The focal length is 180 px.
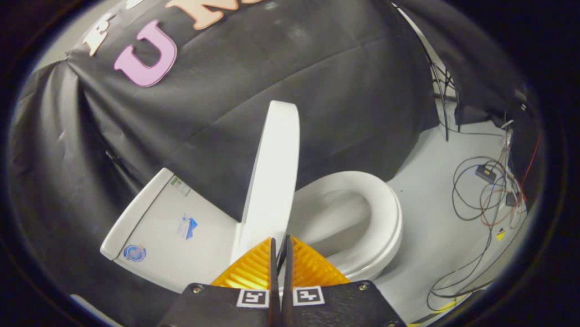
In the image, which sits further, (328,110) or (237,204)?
(237,204)

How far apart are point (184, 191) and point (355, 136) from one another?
660 mm

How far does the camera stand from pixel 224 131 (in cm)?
67.6

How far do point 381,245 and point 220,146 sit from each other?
0.676 meters

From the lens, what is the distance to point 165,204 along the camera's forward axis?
37.6 centimetres

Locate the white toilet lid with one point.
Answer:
(273, 174)

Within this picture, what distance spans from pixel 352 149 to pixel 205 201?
23.68 inches

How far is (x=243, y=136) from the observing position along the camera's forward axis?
2.272 ft

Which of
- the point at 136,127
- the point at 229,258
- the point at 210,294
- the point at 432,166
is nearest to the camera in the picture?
the point at 210,294

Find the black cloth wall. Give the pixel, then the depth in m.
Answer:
(230,101), 0.620 m

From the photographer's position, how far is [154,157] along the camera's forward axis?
664 millimetres

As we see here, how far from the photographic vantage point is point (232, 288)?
62 millimetres

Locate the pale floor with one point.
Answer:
(431, 241)

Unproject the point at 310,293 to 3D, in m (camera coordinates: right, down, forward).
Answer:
(0.010, 0.065, 0.061)

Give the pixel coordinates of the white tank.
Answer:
(163, 230)

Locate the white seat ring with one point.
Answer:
(384,213)

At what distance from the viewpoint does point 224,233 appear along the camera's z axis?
48.9 centimetres

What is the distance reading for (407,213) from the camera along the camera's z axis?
24.50 inches

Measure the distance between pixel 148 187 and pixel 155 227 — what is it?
120mm

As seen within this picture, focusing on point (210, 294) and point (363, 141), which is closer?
point (210, 294)

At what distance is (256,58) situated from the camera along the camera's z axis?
0.546m

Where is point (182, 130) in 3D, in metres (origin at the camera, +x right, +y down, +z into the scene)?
(-0.441, -0.163, 0.654)
